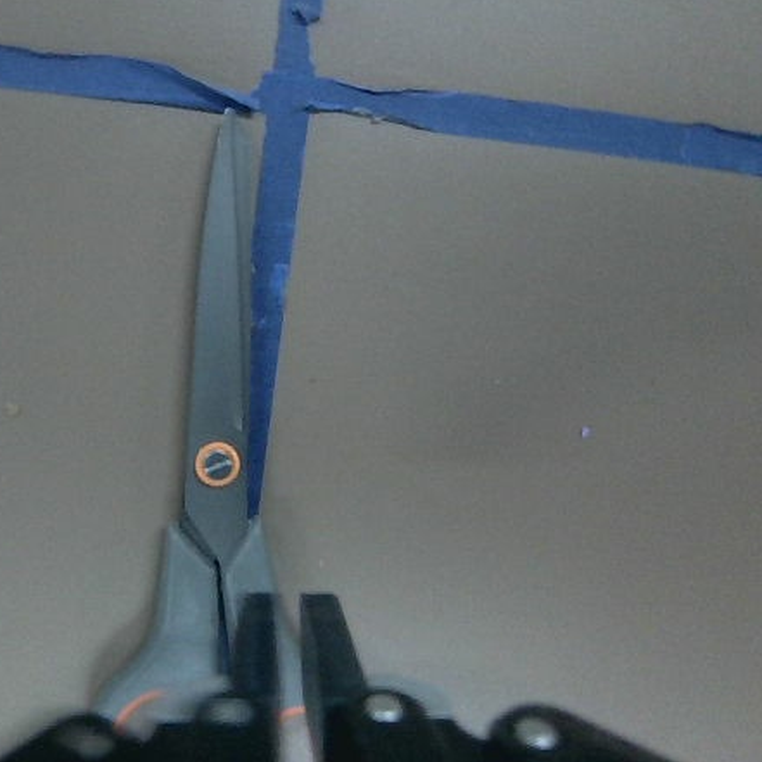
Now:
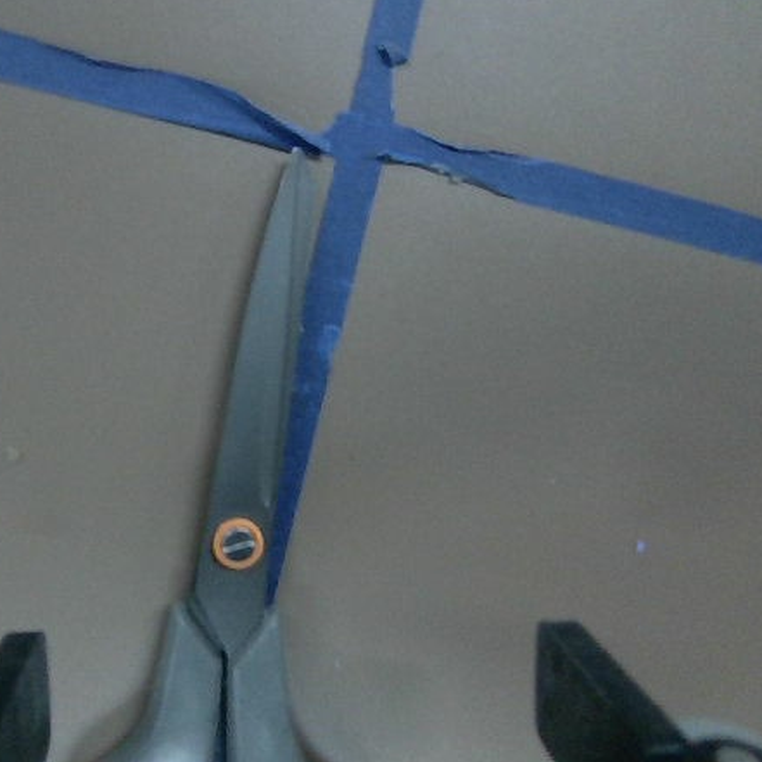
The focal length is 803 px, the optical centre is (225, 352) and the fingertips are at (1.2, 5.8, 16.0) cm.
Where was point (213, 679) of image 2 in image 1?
[209, 585]
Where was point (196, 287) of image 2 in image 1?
[154, 243]
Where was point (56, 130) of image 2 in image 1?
[13, 120]
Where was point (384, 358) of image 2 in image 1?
[331, 288]
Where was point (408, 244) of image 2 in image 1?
[341, 183]
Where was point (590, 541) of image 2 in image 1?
[536, 431]
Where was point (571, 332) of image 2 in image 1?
[498, 246]
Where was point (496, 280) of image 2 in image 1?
[425, 207]
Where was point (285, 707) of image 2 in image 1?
[276, 603]
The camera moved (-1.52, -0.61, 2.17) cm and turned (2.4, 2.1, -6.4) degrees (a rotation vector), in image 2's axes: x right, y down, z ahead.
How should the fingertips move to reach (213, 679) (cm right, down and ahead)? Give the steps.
In image 1: (209, 585)
Lens distortion: small
Without the rotation = (209, 585) rotated by (-2.4, -2.1, 6.4) degrees = (151, 617)
Shift in x = 151 - 213 = -62 px
Pixels from centre = 151 - 225 = -74 px
Depth = (focal length · move right - pixels from centre · move ahead) / shift = (803 · (-1.52) - (-74) · 2.17) / (-62) = (-1220.56 - (-160.58)) / (-62) = -1059.98 / (-62) = 17.1 cm
Right of the camera = (x - centre x) · depth / focal length = (213 - 225) · 17.1 / 803 = -0.3 cm
Down from the camera = (y - centre y) · depth / focal length = (679 - 352) · 17.1 / 803 = 7.0 cm
Offset = (right, down, depth) - fingertips = (-0.3, 7.0, 17.1) - (1.2, 5.8, 16.0) = (-1.5, 1.2, 1.1) cm
Would closing now pinch that exact spot? maybe
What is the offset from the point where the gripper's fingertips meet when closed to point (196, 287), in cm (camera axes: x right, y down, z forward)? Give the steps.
In image 1: (154, 243)
Lens distortion: small
Without the rotation = (154, 243) rotated by (-2.4, -2.1, 6.4) degrees = (135, 268)
Shift in x = 135 - 196 = -61 px
Pixels from centre = 135 - 225 = -90 px
Depth = (focal length · move right - pixels from centre · move ahead) / shift = (803 · (-1.52) - (-90) · 2.17) / (-61) = (-1220.56 - (-195.3)) / (-61) = -1025.26 / (-61) = 16.8 cm
Right of the camera = (x - centre x) · depth / focal length = (196 - 225) · 16.8 / 803 = -0.6 cm
Down from the camera = (y - centre y) · depth / focal length = (287 - 352) · 16.8 / 803 = -1.4 cm
Offset = (right, down, depth) - fingertips = (-0.6, -1.4, 16.8) - (1.2, 5.8, 16.0) = (-1.8, -7.2, 0.8) cm
Would closing now pinch that exact spot? no
